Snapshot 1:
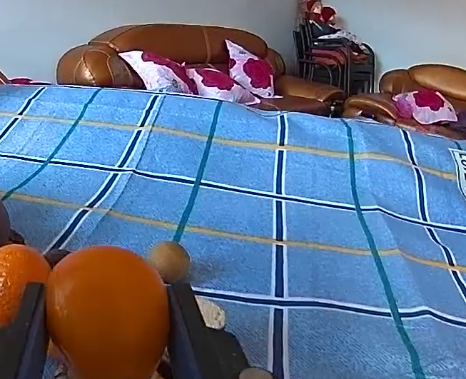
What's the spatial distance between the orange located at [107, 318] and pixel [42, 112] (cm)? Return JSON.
{"result_cm": 45.4}
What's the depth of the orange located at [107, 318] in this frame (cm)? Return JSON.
{"result_cm": 9.6}
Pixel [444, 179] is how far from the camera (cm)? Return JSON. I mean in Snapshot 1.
{"result_cm": 45.5}
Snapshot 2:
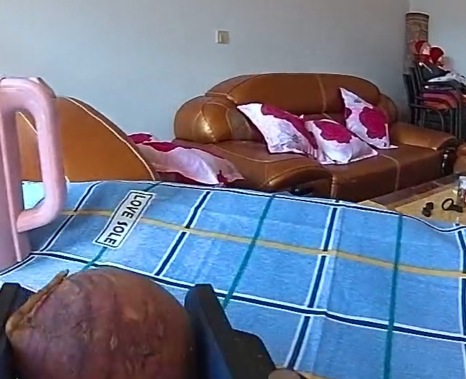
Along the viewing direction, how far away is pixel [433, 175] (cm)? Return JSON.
{"result_cm": 303.7}
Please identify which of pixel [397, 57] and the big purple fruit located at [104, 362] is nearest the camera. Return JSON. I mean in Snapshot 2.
{"result": "big purple fruit located at [104, 362]"}
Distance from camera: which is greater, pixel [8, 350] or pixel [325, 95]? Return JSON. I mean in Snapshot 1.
{"result": "pixel [325, 95]"}
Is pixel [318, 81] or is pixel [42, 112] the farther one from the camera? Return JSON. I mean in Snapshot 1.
{"result": "pixel [318, 81]"}
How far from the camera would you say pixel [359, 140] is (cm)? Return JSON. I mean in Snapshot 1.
{"result_cm": 47.5}
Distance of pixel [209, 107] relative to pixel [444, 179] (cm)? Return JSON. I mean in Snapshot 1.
{"result_cm": 28.6}
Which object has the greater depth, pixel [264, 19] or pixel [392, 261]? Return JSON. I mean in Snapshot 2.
{"result": "pixel [264, 19]"}
